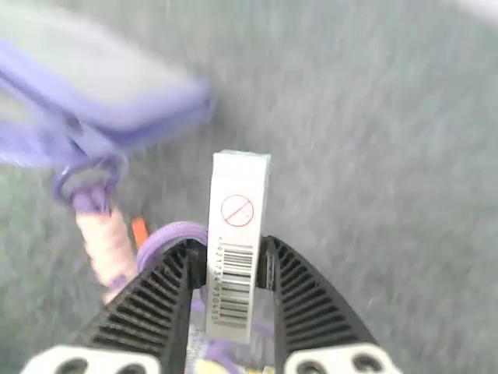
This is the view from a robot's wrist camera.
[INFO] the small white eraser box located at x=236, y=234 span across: 1.7cm
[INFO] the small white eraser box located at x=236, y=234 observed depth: 11.3cm
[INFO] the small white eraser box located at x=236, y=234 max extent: 6.5cm
